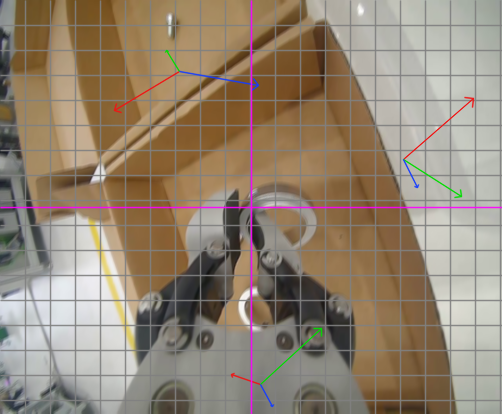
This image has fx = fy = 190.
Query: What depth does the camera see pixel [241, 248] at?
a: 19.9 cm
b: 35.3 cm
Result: a
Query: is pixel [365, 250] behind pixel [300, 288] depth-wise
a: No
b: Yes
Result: b
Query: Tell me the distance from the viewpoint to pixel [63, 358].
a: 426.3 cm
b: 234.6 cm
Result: b
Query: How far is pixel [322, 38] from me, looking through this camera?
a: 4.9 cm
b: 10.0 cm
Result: b
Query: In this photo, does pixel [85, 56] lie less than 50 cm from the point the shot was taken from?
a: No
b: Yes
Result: b
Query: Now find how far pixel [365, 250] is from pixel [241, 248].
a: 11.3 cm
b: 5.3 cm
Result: a
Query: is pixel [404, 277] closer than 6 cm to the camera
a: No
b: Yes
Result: a
